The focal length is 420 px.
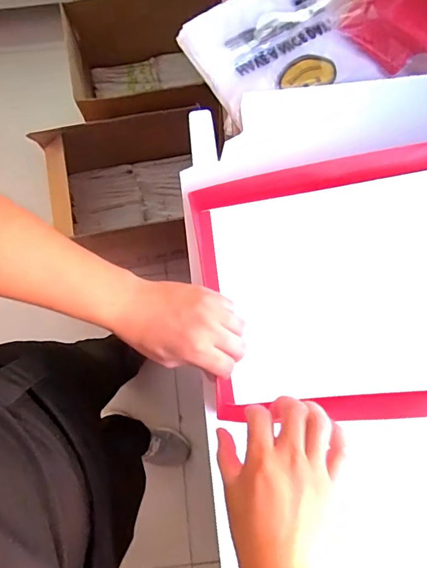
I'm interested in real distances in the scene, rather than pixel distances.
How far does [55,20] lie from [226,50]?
1.116 meters

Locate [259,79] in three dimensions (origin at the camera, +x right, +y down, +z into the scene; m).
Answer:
(0.053, -0.237, 0.476)

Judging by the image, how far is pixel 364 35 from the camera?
1.508ft

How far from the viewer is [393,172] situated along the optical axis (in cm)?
39.3

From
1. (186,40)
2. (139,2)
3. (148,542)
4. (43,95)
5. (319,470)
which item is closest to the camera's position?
(319,470)

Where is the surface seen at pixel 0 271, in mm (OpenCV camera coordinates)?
(-149, -9, 295)

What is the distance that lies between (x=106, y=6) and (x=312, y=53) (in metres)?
0.792

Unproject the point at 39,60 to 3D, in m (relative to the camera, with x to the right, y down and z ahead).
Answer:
(-0.566, -0.731, 1.352)

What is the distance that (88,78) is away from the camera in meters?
1.218

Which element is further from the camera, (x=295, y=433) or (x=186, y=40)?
(x=186, y=40)

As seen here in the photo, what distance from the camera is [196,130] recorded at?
1.455 ft

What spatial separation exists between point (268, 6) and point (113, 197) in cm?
78.9

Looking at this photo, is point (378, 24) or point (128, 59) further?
point (128, 59)

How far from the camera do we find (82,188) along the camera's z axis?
1.176m

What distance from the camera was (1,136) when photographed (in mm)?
1439

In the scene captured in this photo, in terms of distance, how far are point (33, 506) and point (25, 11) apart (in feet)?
4.789

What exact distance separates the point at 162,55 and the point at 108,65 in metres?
0.160

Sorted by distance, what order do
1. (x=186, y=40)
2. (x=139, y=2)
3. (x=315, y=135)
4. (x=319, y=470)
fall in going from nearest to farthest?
(x=319, y=470) → (x=315, y=135) → (x=186, y=40) → (x=139, y=2)

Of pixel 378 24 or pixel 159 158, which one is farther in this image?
pixel 159 158

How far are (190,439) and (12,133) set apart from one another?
3.838 ft

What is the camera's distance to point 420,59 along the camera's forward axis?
45.6 cm

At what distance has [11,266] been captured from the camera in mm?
297

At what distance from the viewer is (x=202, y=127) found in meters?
0.444
